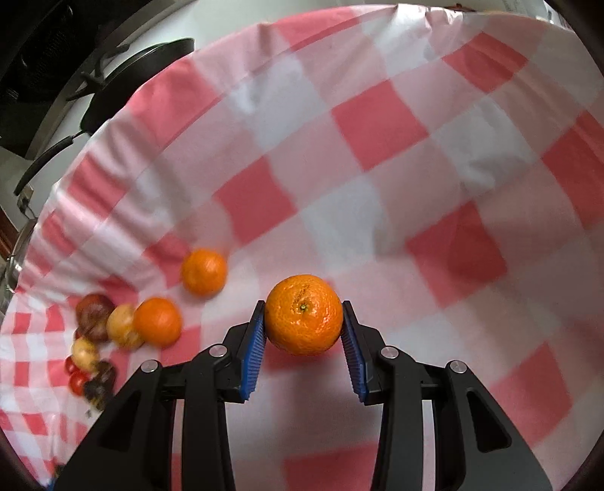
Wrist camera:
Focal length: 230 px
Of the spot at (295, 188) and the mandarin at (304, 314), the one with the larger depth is the spot at (295, 188).
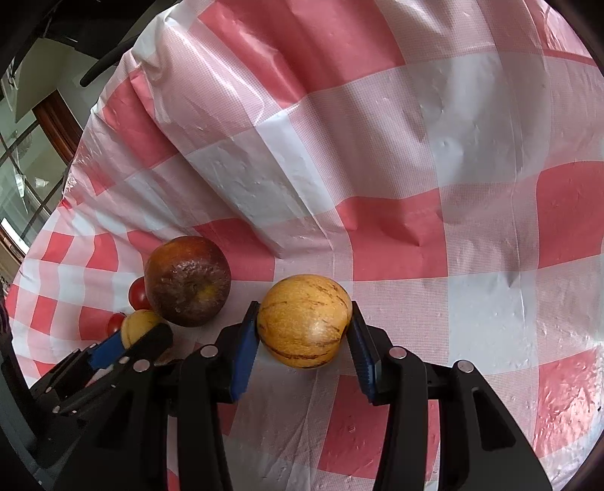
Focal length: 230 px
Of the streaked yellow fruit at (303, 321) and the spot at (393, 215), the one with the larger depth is the spot at (393, 215).
